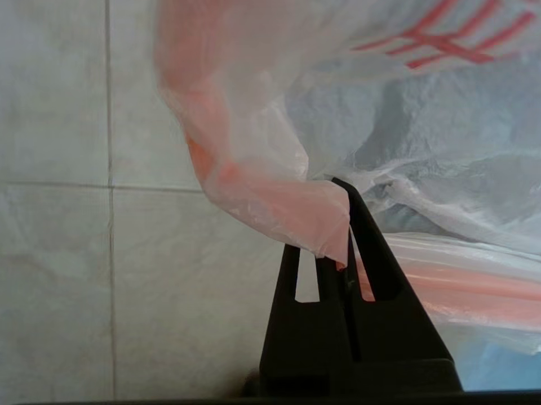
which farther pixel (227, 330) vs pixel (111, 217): Pixel (227, 330).
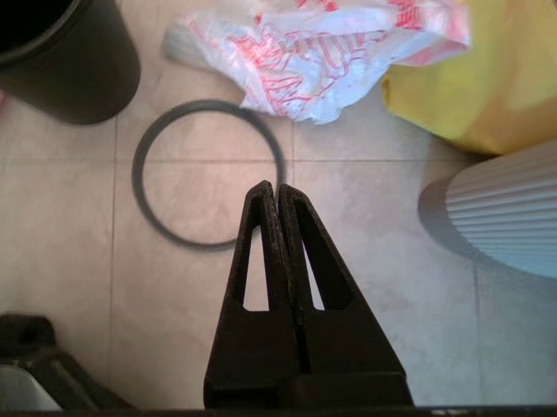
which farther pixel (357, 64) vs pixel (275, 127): Pixel (275, 127).
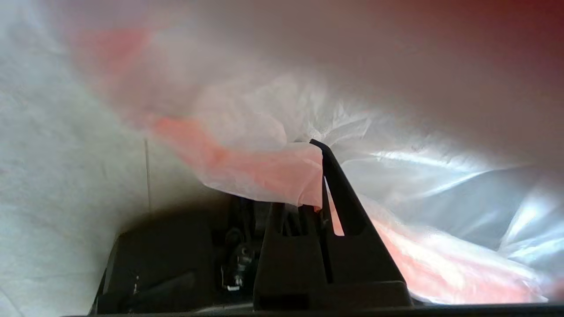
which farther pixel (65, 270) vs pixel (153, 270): Pixel (65, 270).
